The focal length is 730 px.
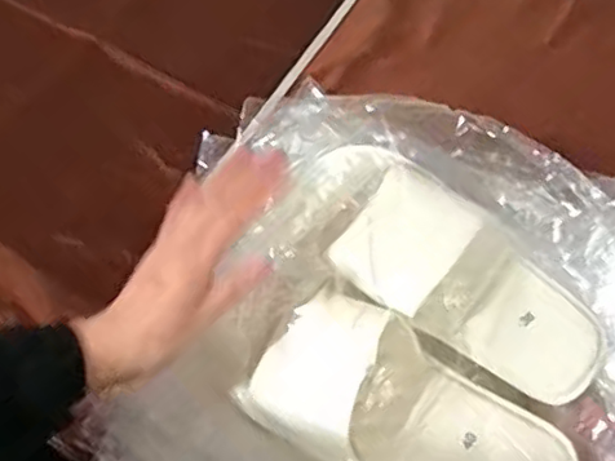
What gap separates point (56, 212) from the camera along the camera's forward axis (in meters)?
0.613

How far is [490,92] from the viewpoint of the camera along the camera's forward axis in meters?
0.681

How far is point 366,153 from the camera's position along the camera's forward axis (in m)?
0.536

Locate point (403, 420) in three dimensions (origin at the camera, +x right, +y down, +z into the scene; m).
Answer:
(0.062, 0.125, 0.492)

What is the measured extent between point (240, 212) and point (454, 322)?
0.171m

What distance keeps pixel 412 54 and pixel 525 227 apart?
0.728ft

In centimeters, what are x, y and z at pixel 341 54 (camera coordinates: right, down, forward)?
(3.0, -16.4, 68.8)

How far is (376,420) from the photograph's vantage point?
0.491 metres

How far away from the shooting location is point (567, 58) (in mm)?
691

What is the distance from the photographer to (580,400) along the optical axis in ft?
1.726

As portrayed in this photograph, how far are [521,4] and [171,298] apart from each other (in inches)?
18.56

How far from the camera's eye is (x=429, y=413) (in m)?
0.493

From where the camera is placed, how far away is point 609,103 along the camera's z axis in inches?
26.55

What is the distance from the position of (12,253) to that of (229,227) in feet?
0.815

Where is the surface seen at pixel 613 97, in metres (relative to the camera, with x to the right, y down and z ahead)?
(0.269, -0.119, 0.677)

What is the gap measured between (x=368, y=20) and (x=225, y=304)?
0.375 m

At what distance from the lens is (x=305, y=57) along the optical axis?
26.92 inches

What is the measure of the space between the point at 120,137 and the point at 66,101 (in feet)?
0.222
